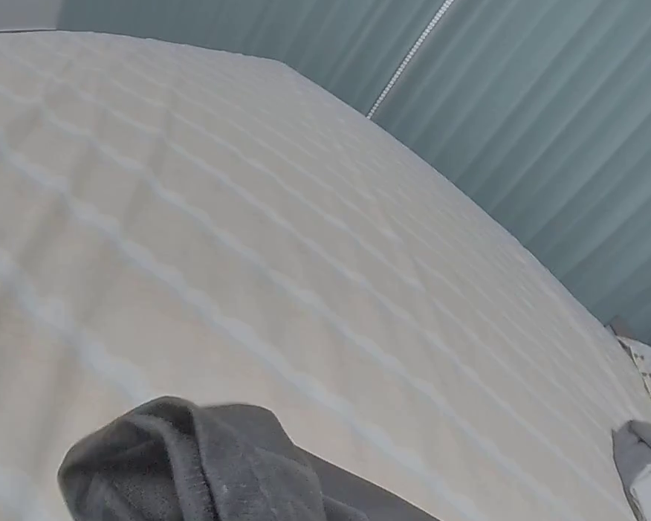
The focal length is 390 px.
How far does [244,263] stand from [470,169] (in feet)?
4.50

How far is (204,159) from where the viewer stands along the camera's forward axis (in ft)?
1.30

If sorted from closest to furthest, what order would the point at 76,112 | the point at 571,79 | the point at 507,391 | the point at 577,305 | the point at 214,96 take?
the point at 76,112
the point at 507,391
the point at 214,96
the point at 577,305
the point at 571,79

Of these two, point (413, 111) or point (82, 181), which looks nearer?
point (82, 181)

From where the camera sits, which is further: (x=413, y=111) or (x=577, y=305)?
(x=413, y=111)

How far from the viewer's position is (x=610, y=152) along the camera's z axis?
1.28 metres

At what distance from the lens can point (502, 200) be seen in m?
1.47

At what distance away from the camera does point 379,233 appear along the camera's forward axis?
1.608 ft

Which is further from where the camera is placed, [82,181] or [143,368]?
[82,181]

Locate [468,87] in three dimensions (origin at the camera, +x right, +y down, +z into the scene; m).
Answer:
(0.506, -0.641, 1.373)

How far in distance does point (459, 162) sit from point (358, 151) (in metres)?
0.83

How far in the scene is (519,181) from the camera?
143.1cm

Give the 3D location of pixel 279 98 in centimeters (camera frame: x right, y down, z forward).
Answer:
(-9.0, -33.6, 80.2)

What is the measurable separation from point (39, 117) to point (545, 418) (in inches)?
23.91

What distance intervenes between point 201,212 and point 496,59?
54.77 inches

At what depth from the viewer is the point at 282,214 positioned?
39.0 cm

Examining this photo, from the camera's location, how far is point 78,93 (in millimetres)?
379

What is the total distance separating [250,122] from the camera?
22.29 inches

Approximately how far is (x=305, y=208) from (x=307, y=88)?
0.80 m

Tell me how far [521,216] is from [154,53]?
1339 millimetres

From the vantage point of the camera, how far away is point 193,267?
259 mm

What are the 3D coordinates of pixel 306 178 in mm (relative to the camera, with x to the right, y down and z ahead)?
(-23, -103, 501)

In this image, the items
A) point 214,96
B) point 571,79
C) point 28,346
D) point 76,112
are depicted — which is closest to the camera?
point 28,346
